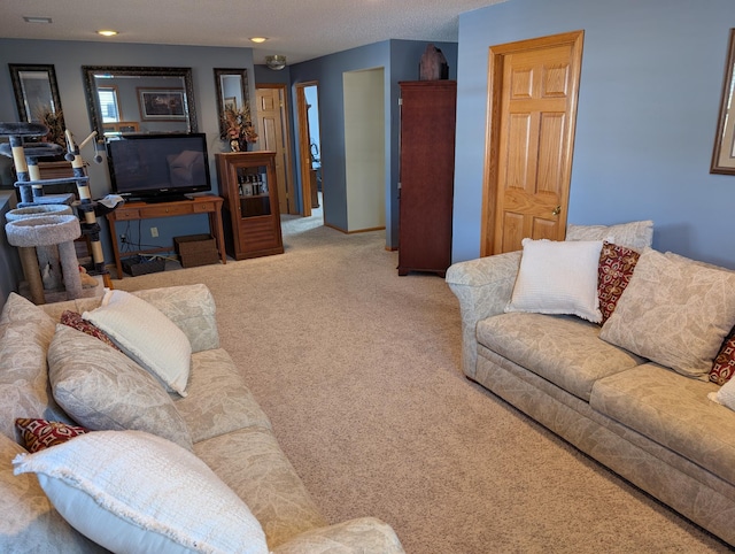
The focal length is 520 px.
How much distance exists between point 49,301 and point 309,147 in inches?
210

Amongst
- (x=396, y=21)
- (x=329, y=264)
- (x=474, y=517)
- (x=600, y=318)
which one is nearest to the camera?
(x=474, y=517)

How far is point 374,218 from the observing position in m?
7.23

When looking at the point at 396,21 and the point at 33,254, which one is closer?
the point at 33,254

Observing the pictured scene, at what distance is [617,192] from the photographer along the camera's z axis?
10.4 feet

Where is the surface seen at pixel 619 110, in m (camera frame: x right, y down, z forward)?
(1.50, -0.98, 3.07)

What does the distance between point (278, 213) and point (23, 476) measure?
5.08 metres

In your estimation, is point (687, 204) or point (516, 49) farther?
point (516, 49)

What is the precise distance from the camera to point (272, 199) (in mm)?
5867

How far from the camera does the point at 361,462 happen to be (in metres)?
2.34

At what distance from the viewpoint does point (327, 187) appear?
7355mm

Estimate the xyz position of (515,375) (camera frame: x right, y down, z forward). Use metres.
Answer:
(0.75, 0.50, 2.62)

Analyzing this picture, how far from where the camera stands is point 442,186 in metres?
4.81

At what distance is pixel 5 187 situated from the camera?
496 cm

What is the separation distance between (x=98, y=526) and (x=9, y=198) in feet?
12.6

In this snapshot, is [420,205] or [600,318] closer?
[600,318]

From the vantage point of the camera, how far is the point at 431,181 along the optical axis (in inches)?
189

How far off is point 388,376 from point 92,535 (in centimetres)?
225

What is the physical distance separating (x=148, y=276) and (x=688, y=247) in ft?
15.3

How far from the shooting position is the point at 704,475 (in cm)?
180

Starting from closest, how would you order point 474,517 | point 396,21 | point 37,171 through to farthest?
1. point 474,517
2. point 37,171
3. point 396,21

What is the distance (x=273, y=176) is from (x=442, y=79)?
2.19 meters

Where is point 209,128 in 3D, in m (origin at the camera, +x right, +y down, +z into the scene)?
(-1.78, -1.67, 5.82)
